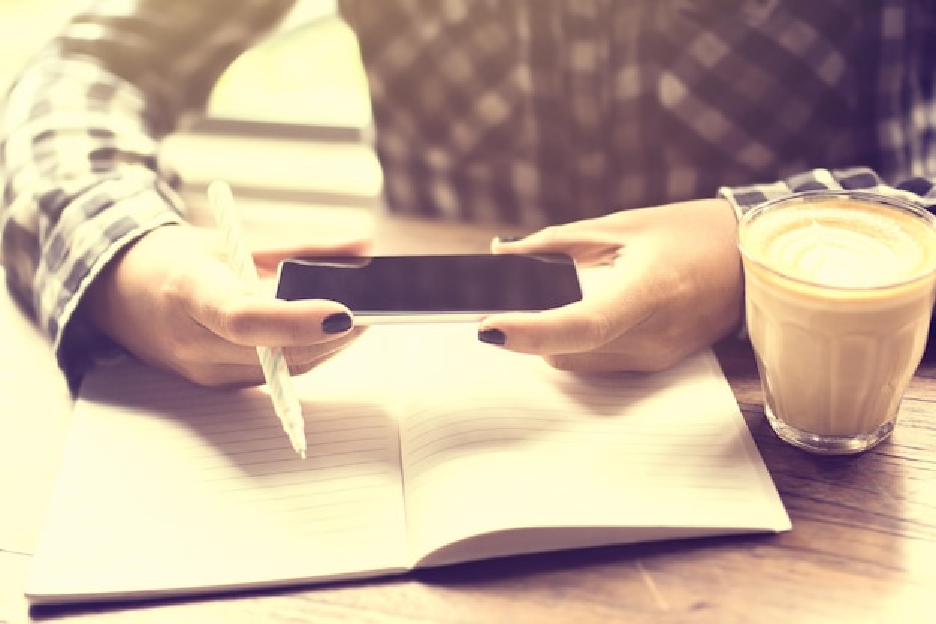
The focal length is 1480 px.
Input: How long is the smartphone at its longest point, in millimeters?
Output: ~137 mm
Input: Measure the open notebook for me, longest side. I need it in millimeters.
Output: ~294 mm
